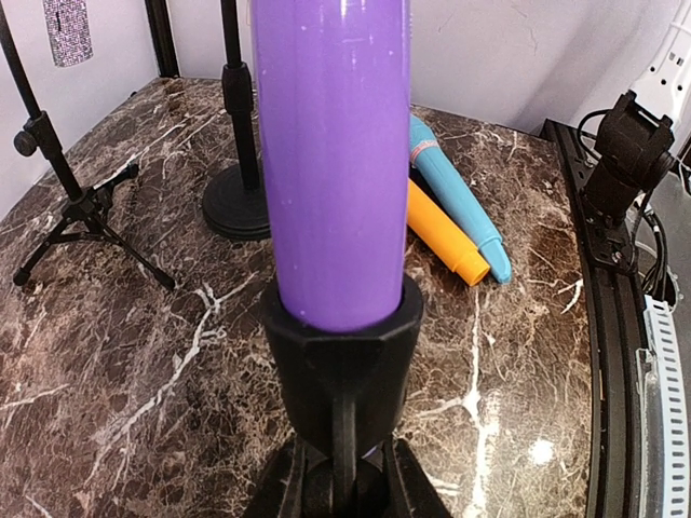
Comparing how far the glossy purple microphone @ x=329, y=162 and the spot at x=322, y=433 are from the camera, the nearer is the glossy purple microphone @ x=329, y=162.
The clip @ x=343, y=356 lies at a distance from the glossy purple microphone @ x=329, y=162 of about 4.0 centimetres.
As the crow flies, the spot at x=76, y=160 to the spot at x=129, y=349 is 34.0 centimetres.
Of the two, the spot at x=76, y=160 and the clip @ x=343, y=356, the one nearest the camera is the clip @ x=343, y=356.
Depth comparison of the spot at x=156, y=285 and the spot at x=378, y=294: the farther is the spot at x=156, y=285.
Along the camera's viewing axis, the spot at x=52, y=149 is 23.5 centimetres out.
